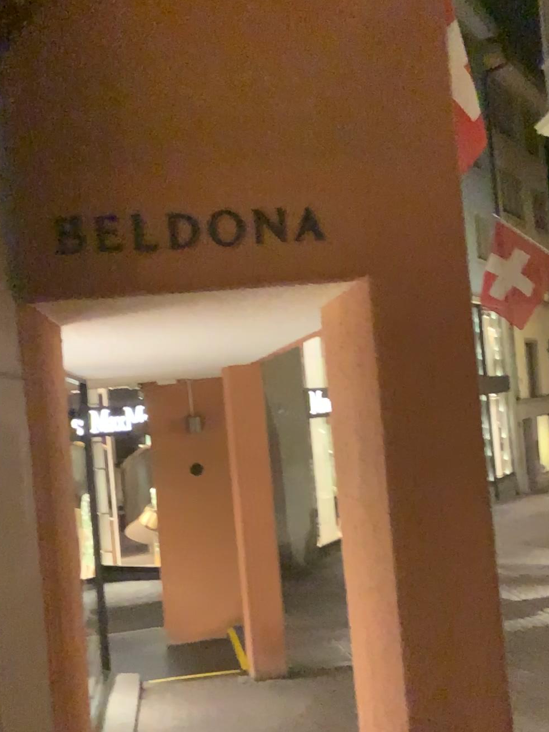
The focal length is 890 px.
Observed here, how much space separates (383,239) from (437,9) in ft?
2.20

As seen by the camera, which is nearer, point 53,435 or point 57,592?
point 57,592

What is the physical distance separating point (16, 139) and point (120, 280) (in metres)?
0.44

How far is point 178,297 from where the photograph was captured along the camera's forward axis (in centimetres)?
245

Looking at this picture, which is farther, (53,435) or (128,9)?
(53,435)

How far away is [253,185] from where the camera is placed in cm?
239

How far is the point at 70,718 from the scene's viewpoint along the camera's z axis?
2332 mm

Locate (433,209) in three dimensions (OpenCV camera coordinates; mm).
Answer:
(435, -429, 2440)

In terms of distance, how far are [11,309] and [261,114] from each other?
85 centimetres

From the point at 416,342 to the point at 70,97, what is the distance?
1.12 m

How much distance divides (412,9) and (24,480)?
5.37 ft

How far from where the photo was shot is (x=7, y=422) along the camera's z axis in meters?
1.88

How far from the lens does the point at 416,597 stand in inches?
94.3

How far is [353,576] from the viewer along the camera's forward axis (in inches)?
114

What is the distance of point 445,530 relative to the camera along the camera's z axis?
2.40 metres

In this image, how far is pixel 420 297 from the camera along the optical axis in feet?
7.97

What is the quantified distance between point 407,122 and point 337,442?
100cm

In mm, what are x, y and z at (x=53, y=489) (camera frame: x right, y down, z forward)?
(-615, 343, 2478)

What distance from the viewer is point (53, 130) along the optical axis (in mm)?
2322

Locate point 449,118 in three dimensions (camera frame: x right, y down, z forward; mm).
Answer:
(487, -689, 2473)
